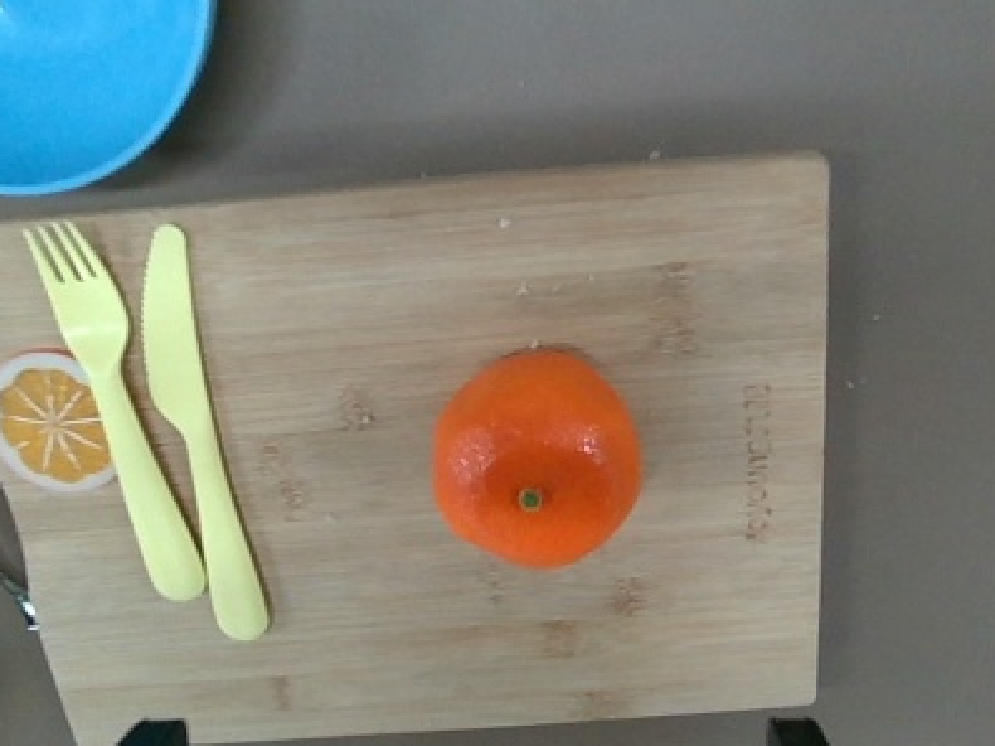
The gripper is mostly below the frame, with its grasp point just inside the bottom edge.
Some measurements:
How far ahead, along the approach direction, is the orange seen at (537, 447) from the gripper fingers in inches? A rough figure will do. Answer in a sentence.

The orange seen at (537, 447) is 6 inches ahead.

Is the pointing axis of your fingers within 2 inches of the orange seen at (537, 447)?

Yes.

